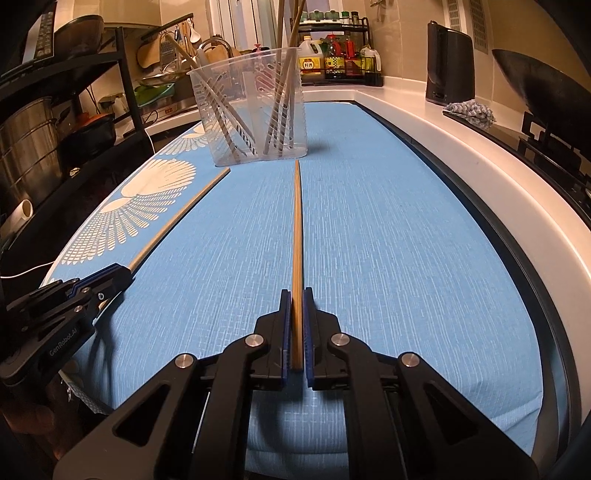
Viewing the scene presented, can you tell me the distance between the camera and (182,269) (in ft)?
0.52

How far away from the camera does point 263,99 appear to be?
9.69 inches

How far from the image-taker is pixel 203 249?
0.564 ft

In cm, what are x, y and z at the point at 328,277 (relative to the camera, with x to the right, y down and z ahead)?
(2.1, 2.3, 14.1)

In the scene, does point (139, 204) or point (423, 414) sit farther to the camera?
point (139, 204)

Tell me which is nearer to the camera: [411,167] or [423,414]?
[423,414]

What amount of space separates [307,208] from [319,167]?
0.09 m

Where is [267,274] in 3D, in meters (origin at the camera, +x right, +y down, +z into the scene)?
(-0.018, 0.022, 0.147)

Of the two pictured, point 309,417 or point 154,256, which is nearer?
point 309,417

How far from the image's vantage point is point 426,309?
11.4 cm

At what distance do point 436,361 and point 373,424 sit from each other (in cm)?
7.4

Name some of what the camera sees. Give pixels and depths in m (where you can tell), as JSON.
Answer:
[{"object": "blue patterned cloth", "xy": [388, 240], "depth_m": 0.160}, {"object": "clear plastic holder", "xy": [255, 111]}]

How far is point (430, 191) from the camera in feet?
0.68

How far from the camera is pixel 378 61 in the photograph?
0.71m

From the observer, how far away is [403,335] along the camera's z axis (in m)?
0.10

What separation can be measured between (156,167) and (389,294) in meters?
0.41

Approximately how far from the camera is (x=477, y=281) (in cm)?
12.1

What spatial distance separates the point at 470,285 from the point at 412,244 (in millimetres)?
55
